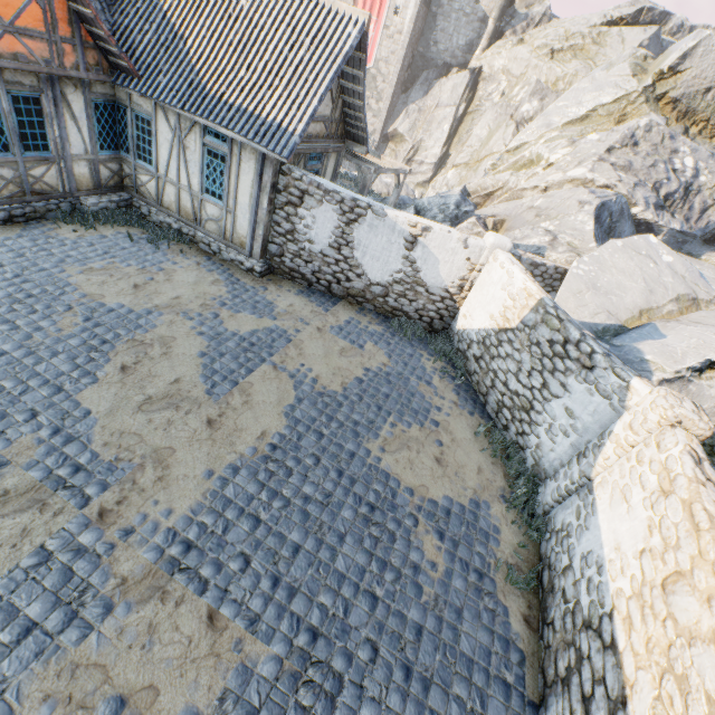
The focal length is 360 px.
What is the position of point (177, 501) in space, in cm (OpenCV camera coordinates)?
(-263, 209, 521)

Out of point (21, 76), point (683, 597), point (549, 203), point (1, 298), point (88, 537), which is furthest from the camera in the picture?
point (549, 203)

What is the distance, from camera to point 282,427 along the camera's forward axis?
6.76 m

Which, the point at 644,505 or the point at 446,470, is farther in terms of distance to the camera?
the point at 446,470

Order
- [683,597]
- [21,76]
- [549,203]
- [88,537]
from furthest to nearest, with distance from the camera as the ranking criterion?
1. [549,203]
2. [21,76]
3. [88,537]
4. [683,597]

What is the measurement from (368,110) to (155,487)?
4228 centimetres

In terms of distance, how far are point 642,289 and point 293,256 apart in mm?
9316

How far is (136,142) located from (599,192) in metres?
16.0

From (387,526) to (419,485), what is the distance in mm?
1133

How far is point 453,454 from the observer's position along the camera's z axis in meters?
7.59

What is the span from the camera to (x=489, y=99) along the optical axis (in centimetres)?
3200

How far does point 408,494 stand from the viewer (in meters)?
6.50

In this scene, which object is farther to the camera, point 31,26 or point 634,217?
point 634,217

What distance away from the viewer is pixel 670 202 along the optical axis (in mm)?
16125

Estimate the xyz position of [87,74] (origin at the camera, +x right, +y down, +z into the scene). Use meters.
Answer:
(-6.35, -6.67, 8.41)

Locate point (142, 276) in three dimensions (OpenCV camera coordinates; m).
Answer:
(-5.36, -2.02, 8.91)

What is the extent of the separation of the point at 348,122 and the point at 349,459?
10.5 meters

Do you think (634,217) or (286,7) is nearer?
(286,7)

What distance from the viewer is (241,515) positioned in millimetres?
5336

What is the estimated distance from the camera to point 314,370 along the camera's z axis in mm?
8234

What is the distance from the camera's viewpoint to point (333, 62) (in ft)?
27.3

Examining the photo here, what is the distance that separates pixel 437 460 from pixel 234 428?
13.3ft

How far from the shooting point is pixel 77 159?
31.4ft
